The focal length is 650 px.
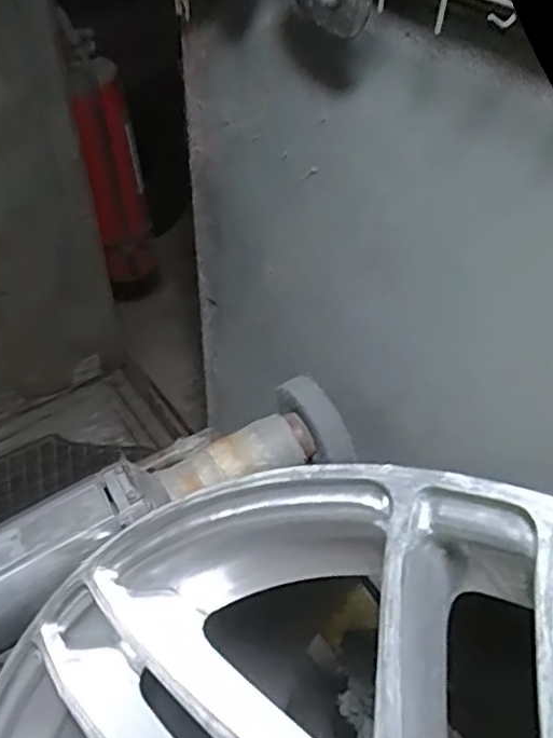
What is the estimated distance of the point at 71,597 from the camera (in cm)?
33.1

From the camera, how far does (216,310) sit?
38.83 inches

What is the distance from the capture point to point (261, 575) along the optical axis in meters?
0.32

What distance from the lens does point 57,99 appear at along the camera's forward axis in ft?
4.12

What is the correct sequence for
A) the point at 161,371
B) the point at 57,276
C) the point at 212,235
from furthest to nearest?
the point at 161,371
the point at 57,276
the point at 212,235

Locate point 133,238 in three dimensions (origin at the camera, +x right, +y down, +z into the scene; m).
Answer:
(-0.318, -0.288, 1.425)

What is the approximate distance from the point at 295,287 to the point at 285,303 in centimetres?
3.5

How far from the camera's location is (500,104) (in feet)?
1.58

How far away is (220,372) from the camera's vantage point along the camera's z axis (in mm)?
1055

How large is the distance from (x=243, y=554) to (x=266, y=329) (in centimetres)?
56.1

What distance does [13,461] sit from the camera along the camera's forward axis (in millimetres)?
1490

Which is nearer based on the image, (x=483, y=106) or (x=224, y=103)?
(x=483, y=106)

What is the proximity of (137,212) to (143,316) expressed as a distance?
1.807 feet

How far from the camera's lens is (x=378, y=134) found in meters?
0.59

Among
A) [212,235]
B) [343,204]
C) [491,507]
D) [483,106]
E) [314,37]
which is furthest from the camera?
[212,235]

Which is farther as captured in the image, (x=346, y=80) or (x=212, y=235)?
(x=212, y=235)

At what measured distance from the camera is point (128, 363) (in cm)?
171.3

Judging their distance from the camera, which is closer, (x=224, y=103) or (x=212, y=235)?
(x=224, y=103)

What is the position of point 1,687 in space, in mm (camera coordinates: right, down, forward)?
(-147, 170, 348)

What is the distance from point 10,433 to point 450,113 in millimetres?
1303

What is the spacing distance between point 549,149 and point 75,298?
4.139ft

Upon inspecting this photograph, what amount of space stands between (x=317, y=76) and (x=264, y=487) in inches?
18.36

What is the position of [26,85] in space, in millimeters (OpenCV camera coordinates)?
(-476, -539, 1205)
